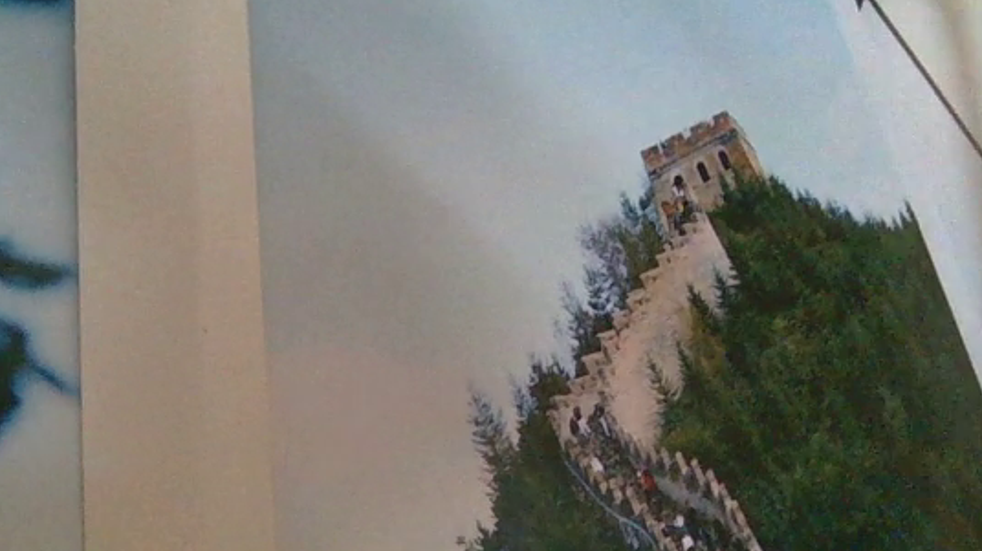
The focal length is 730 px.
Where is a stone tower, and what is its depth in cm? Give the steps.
Position in the image: (686, 167)
Edge pixels: (682, 133), (717, 205)
Size in the image = √((717 - 682)² + (205 - 133)²) = 80 px
Actual size ≈ 1.9 cm
Depth = focal length · actual size / size in the image = 730 · 1.9 / 80 = 17.3 cm
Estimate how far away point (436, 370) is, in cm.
12.5
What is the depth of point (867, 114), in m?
0.220
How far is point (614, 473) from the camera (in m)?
0.141
